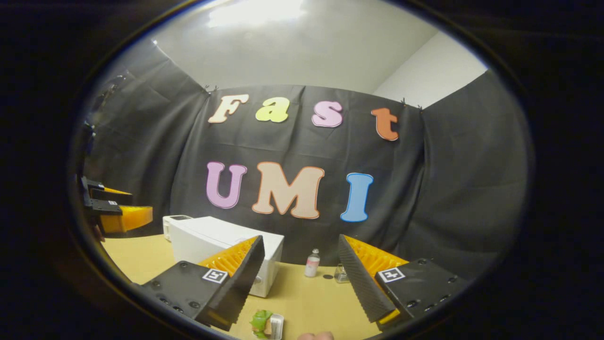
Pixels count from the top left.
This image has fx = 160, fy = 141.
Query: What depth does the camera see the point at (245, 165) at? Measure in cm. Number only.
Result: 87.0
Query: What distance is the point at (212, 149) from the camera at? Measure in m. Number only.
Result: 0.894
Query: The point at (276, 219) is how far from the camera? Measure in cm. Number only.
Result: 81.2
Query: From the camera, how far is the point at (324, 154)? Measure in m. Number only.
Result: 0.881
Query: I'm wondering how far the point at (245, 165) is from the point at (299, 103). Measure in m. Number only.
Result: 0.617
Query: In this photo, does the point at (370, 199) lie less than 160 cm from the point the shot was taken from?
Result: yes
